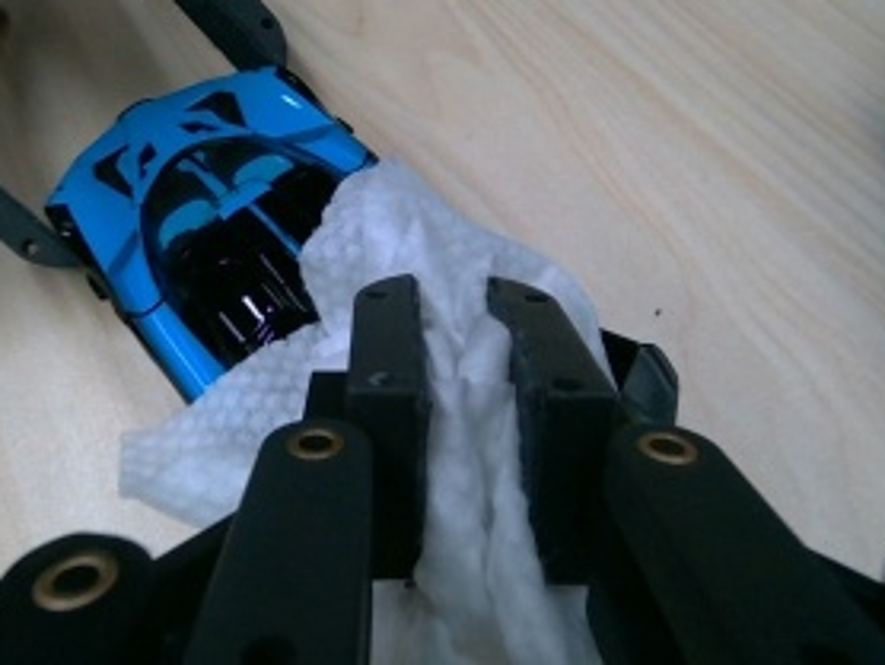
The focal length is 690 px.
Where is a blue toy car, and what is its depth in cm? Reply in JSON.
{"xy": [192, 195], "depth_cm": 15.3}
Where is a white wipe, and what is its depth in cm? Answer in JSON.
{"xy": [482, 615], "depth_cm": 7.8}
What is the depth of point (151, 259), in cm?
14.6
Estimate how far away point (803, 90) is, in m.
0.18
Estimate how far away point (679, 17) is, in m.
0.20
